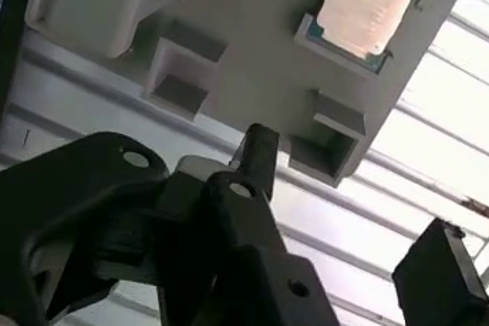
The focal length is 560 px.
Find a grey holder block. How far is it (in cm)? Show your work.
Pixel: (324, 164)
Edge pixels: (311, 175), (344, 106)
Size in pixels = sqrt((344 - 311)^2 + (175 - 106)^2) = 76 px
Physical size ≈ 4.7 cm
Depth = focal length * physical size / size in pixels = 560 * 4.7 / 76 = 34.6 cm
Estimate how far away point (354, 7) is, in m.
0.31
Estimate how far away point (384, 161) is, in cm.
37.9
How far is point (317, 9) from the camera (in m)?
0.32
